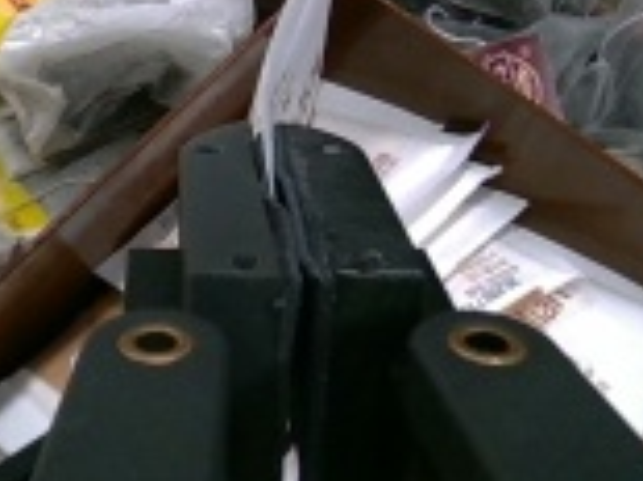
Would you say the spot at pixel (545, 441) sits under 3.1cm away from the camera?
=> Nope
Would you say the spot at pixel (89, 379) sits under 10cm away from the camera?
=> Yep
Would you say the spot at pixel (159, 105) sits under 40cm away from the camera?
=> Yep
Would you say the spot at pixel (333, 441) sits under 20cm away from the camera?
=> Yep
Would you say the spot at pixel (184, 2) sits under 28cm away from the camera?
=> Yep
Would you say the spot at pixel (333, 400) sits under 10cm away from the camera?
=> Yep
